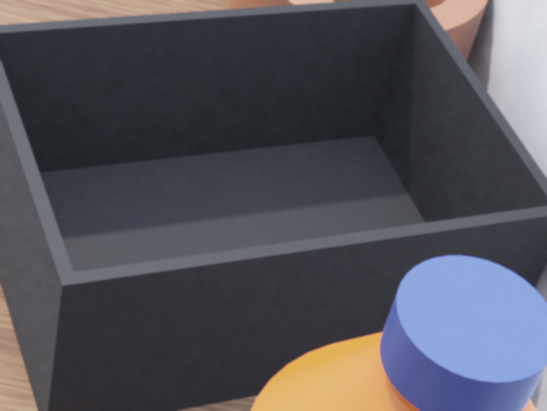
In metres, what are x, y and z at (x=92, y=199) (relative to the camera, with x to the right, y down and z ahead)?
(-0.063, -0.002, 0.469)

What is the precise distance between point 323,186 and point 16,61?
125 mm

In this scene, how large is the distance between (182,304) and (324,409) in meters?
0.124

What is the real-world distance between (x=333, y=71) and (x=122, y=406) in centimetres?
15.4

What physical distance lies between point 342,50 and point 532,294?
0.246m

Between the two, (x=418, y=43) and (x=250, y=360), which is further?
(x=418, y=43)

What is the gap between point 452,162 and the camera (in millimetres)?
469

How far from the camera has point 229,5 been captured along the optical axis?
539 mm

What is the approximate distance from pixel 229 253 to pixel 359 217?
0.122 meters

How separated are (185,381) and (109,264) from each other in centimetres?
6.2

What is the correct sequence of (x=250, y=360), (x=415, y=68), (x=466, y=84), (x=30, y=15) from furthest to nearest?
(x=30, y=15) → (x=415, y=68) → (x=466, y=84) → (x=250, y=360)

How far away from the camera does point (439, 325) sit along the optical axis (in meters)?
0.240

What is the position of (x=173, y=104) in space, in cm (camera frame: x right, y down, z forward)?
(-3.5, -3.5, 47.3)

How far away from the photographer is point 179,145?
0.489 m

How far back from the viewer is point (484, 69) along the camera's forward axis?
53.4 centimetres

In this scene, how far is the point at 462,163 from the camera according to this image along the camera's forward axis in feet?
1.518

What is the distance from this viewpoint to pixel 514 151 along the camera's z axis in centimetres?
43.2

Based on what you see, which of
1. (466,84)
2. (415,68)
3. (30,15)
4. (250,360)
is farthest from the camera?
(30,15)

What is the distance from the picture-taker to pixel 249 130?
49.6 cm

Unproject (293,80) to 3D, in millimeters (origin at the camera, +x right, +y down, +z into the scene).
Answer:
(7, -45, 486)

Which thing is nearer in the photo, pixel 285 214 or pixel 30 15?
pixel 285 214

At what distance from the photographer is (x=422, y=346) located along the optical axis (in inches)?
9.28
